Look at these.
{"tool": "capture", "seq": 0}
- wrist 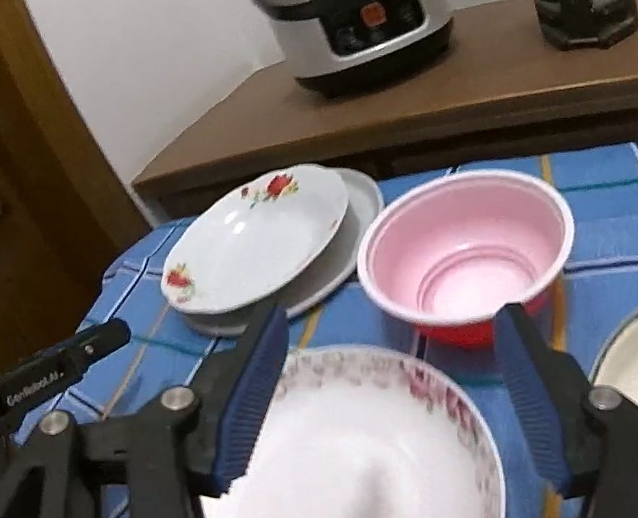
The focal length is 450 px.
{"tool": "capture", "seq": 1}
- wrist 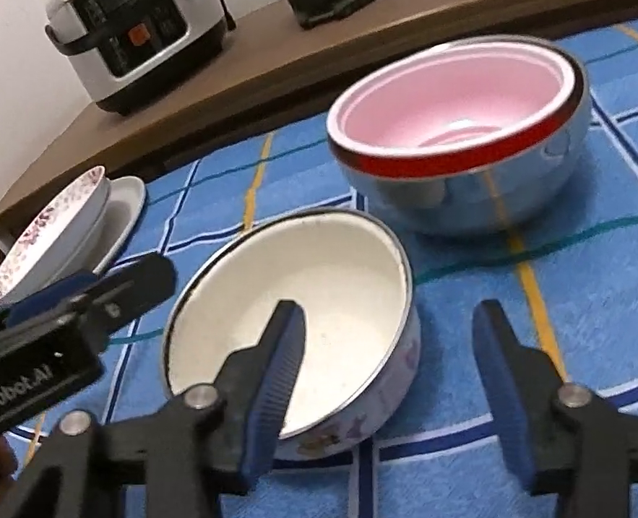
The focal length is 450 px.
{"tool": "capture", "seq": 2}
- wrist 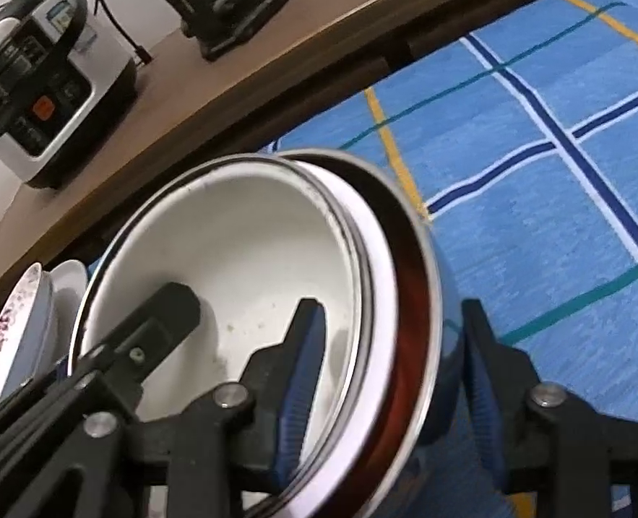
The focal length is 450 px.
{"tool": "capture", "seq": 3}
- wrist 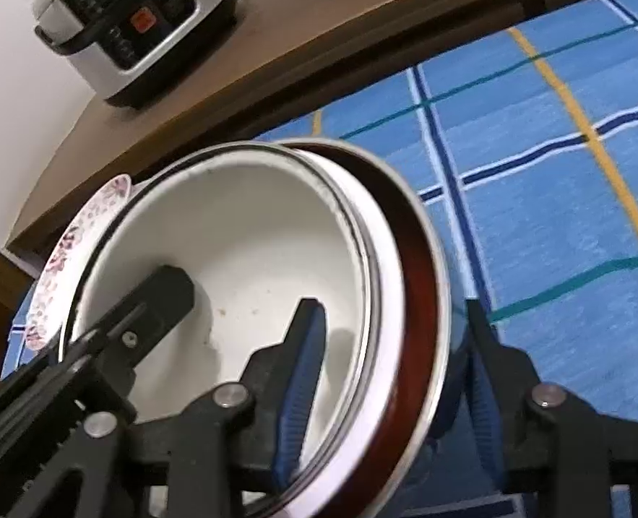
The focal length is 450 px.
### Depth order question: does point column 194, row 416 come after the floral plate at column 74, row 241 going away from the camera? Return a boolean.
false

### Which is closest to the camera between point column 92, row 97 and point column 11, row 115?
point column 11, row 115

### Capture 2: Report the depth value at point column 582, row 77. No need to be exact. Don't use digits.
nineteen centimetres

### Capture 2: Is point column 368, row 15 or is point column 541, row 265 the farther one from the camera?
point column 368, row 15

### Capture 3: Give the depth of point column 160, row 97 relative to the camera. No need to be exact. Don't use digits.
forty-five centimetres

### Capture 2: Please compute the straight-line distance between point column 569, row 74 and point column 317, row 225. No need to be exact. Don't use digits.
eighteen centimetres

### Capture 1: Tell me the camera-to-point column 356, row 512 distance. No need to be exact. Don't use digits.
fourteen centimetres

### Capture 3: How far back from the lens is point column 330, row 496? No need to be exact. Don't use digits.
eight centimetres

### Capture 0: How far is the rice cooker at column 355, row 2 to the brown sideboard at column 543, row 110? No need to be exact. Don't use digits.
twenty-one centimetres

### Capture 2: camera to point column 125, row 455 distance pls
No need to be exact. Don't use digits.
seven centimetres

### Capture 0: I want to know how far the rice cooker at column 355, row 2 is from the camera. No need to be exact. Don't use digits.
thirty-eight centimetres

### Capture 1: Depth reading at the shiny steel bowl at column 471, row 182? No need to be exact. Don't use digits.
fifteen centimetres

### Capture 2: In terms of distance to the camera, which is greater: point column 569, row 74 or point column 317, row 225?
point column 569, row 74

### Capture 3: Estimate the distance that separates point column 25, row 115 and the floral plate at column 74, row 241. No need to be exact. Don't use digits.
forty centimetres

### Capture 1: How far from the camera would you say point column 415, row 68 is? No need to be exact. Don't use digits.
twenty-three centimetres

